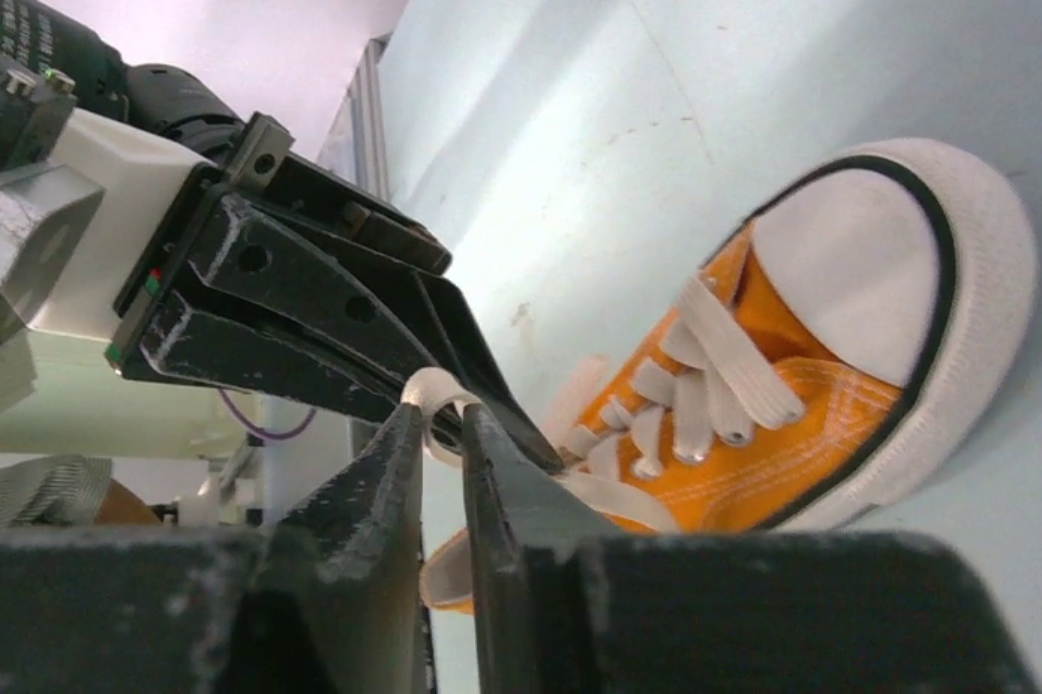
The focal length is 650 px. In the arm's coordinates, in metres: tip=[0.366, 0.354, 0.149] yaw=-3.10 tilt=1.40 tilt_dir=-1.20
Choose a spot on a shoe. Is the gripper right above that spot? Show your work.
Shoe: at (801, 390)
Where the gripper would land: (721, 437)
Offset right in the picture ≈ 0.024 m
Offset up in the picture ≈ 0.009 m
Picture right, in the arm's axes = (cos(yaw), sin(yaw)) = (cos(-3.10), sin(-3.10)) = (-0.999, -0.042)
Picture up, in the arm's axes = (-sin(yaw), cos(yaw)) = (0.042, -0.999)
Move = offset right × picture right + offset up × picture up = 0.024 × (-0.999, -0.042) + 0.009 × (0.042, -0.999) = (-0.024, -0.010) m
Target = tip + move = (0.366, 0.354) + (-0.024, -0.010) = (0.342, 0.344) m
Distance to move = √((-0.024)² + (-0.010)²) = 0.026 m
Lined up (within 0.02 m)? 0.026 ≥ 0.02, so no
